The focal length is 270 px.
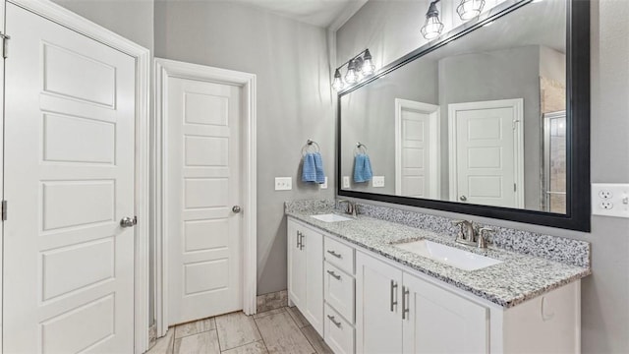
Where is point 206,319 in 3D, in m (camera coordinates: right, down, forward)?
(-0.91, 1.20, 2.30)

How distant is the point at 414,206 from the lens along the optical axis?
1843mm

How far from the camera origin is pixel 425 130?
5.85 ft

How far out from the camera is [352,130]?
8.27 feet

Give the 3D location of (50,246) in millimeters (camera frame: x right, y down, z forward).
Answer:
(-1357, 356, 1403)

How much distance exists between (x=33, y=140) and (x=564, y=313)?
240cm

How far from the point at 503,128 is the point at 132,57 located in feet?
7.32

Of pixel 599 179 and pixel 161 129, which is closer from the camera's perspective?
pixel 599 179

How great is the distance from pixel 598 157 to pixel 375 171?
1.36 meters

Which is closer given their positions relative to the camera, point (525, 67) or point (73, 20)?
point (525, 67)

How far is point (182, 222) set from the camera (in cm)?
222

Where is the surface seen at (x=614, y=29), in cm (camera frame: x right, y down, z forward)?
(106, -52, 97)

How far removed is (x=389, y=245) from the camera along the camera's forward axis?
55.2 inches

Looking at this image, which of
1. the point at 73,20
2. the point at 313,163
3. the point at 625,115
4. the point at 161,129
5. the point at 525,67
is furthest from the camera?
the point at 313,163

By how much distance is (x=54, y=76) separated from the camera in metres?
1.40

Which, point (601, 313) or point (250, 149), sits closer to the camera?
point (601, 313)

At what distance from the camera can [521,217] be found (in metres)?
1.23

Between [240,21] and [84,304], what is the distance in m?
2.32

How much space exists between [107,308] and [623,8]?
2817 mm

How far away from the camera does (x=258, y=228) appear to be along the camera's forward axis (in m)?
2.43

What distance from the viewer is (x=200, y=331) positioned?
212cm

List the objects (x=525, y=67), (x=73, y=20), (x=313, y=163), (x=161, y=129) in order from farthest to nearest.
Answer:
(x=313, y=163) > (x=161, y=129) > (x=73, y=20) > (x=525, y=67)

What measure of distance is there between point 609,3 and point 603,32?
10 centimetres
